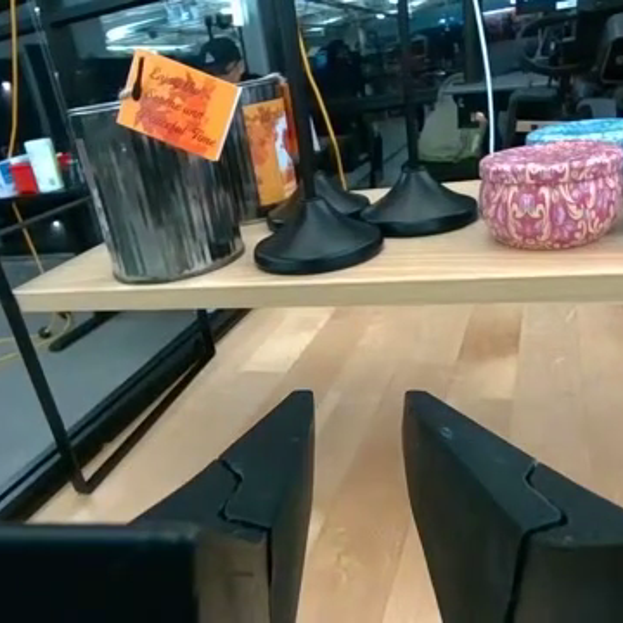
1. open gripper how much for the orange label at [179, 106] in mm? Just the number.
48
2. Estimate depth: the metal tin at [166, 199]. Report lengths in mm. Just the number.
285
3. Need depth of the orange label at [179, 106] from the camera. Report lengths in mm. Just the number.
260
